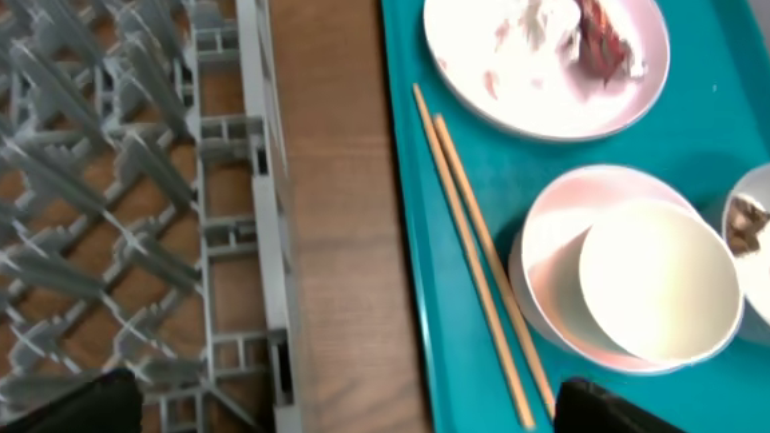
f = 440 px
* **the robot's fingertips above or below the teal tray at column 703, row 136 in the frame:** Below
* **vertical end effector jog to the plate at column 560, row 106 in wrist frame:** 20 millimetres up
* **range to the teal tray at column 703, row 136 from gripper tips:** 378 millimetres
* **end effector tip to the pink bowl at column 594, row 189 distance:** 239 millimetres
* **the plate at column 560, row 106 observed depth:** 319 millimetres
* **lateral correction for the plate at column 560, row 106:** Right
